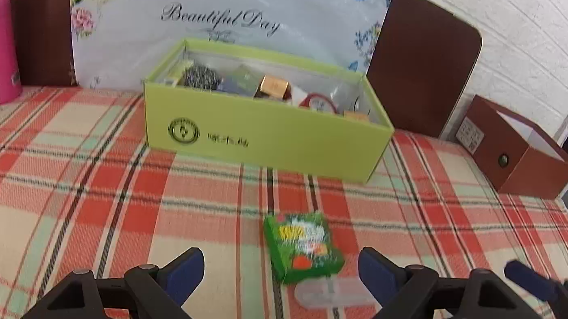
Input: The metal scourer is fixed in place; which horizontal direction should the brown open box at (525,155) be shifted to reach it?
Output: left
Input: To reach the open lime-green box at (268,134) in this image, which way should the small green packet go vertically?
Output: up
Input: Is the small green packet narrow enough to fit between the fingers when they open to 4 inches? (yes/no)
Output: yes
